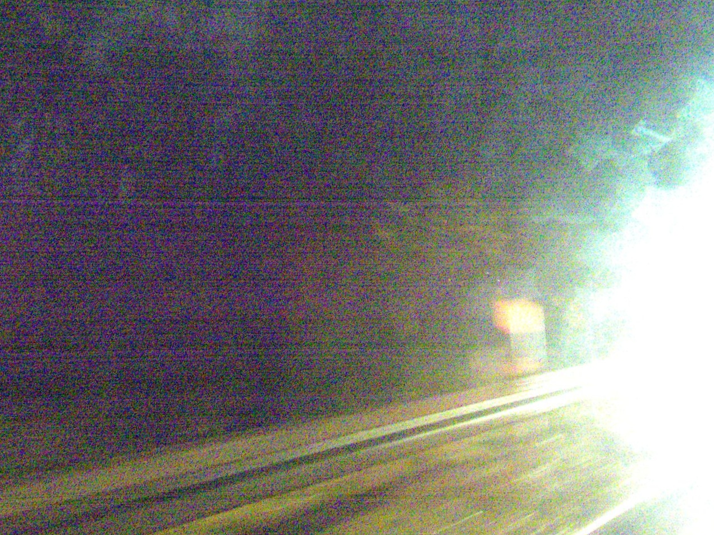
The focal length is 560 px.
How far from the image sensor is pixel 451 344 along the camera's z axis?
340 inches

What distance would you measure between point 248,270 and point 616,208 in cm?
1223

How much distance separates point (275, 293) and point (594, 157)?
44788 mm

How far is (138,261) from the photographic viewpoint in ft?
20.1

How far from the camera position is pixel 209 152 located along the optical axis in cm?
4769

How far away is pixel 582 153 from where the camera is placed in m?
47.2

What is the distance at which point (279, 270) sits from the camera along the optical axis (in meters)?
7.72

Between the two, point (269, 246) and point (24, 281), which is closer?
point (24, 281)

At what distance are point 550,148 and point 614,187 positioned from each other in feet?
130

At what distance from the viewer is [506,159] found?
52115 millimetres

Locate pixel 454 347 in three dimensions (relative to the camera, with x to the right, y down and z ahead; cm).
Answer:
(151, 121, 871)

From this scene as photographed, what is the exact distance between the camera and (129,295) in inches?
263

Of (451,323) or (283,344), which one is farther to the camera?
(451,323)

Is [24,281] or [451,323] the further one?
[451,323]

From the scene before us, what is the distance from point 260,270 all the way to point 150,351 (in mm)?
2035

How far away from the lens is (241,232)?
8.67 m

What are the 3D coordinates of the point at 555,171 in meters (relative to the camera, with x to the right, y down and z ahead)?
(16.64, -7.73, 47.52)

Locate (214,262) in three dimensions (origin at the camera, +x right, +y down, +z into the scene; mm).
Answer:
(-1849, -54, 7130)

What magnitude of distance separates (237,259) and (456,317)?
11.1 feet

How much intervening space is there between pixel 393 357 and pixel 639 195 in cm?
1031

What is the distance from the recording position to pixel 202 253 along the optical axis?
7557 mm

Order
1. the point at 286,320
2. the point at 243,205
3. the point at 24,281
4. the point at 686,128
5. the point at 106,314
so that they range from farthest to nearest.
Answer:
the point at 686,128
the point at 243,205
the point at 286,320
the point at 106,314
the point at 24,281

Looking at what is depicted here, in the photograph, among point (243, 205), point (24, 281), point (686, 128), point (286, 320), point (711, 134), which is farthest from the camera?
point (711, 134)
